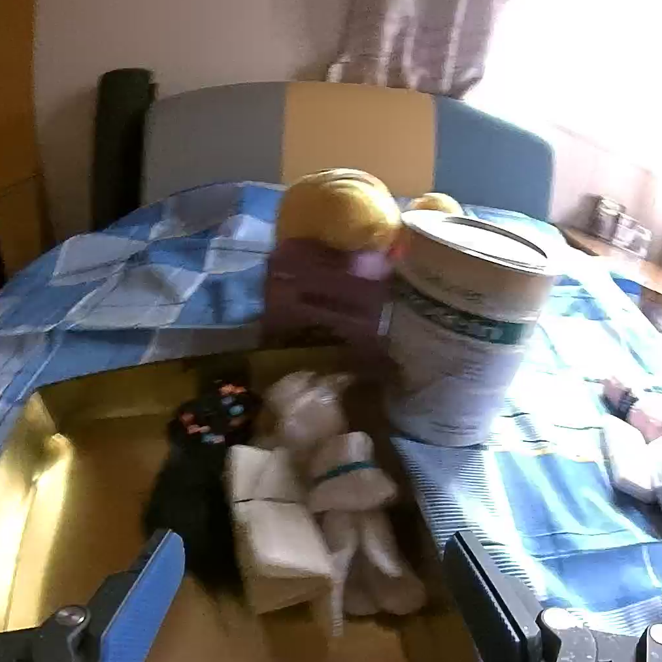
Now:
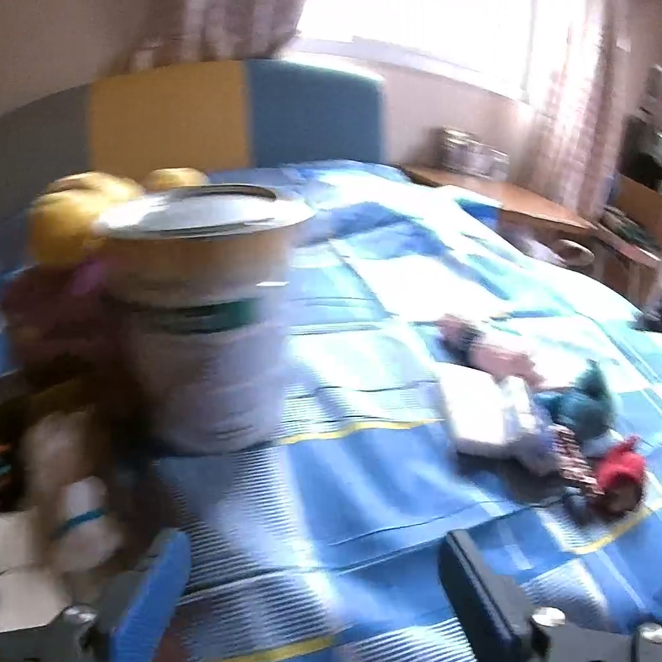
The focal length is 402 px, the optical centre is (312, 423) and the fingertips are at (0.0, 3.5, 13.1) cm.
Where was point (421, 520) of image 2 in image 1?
[591, 532]
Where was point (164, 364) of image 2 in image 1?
[434, 356]
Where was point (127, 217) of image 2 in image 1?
[429, 225]
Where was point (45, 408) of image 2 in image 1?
[289, 365]
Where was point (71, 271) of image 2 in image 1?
[343, 254]
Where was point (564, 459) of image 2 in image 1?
out of view
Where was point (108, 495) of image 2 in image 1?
[374, 452]
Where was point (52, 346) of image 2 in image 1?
[309, 312]
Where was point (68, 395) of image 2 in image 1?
[325, 359]
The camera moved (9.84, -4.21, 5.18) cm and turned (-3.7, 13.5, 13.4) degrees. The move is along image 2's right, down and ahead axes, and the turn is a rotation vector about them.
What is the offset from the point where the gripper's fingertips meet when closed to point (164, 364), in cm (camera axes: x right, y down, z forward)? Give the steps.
Match in image 1: (434, 356)
Lens distortion: too large to triangulate
Estimated depth ≈ 23.2 cm
Right of the camera ≈ -9.0 cm
Down from the camera ≈ -3.6 cm
Offset = (right, down, depth) - fingertips = (-9.0, -3.6, 23.2) - (0.0, 3.5, 13.1) = (-9.0, -7.1, 10.1) cm
Between the fingers? no
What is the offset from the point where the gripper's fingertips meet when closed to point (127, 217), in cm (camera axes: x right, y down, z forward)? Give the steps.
Match in image 1: (429, 225)
Lens distortion: too large to triangulate
Estimated depth ≈ 19.7 cm
Right of the camera ≈ -10.9 cm
Down from the camera ≈ -12.2 cm
Offset = (right, down, depth) - fingertips = (-10.9, -12.2, 19.7) - (0.0, 3.5, 13.1) = (-10.9, -15.7, 6.6) cm
Between the fingers? no
